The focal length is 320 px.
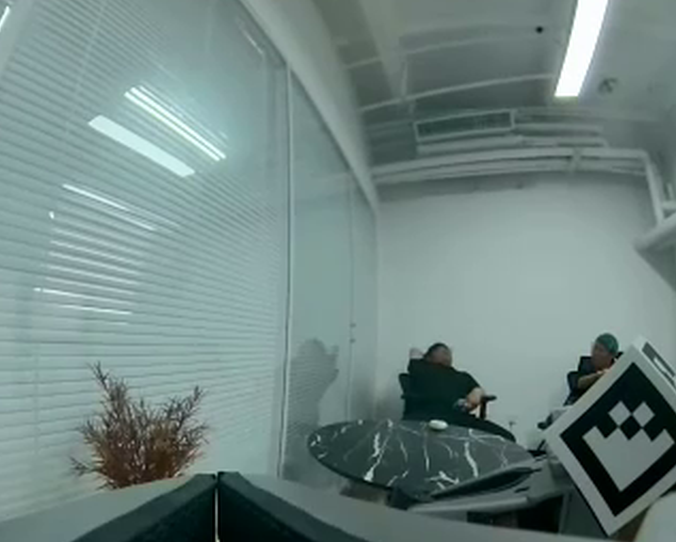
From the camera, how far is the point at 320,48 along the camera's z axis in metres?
2.111

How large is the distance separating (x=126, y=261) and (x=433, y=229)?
320.7 centimetres

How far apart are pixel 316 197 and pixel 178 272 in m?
1.103

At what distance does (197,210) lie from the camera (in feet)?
2.528

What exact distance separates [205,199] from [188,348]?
0.406 meters

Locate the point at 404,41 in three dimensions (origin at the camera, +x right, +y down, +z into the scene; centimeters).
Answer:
(63.7, -182.8, 248.4)

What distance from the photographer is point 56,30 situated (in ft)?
1.278

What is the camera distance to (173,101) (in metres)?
0.716

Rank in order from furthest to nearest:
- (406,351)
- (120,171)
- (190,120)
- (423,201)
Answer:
(423,201), (406,351), (190,120), (120,171)

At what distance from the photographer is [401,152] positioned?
339.1cm

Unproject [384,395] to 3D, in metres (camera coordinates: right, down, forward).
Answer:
(0.496, 1.181, 3.087)

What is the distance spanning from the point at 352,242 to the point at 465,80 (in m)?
2.061

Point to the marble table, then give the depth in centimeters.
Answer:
[412, 451], 104.6 centimeters

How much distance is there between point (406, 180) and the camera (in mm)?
3297

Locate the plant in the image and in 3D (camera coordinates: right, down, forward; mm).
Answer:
[141,438], at (-270, 246, 365)

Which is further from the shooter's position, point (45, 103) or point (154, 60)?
point (154, 60)

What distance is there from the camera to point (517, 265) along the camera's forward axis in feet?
10.493

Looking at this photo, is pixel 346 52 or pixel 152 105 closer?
pixel 152 105

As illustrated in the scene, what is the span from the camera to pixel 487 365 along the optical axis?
3.039 metres
